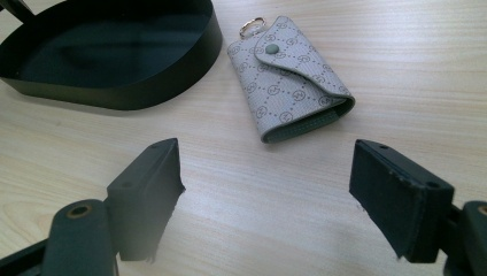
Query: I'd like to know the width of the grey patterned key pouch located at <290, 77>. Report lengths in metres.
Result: 0.059 metres.
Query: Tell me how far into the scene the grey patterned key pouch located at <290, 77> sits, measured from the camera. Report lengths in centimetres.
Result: 17.5 centimetres.
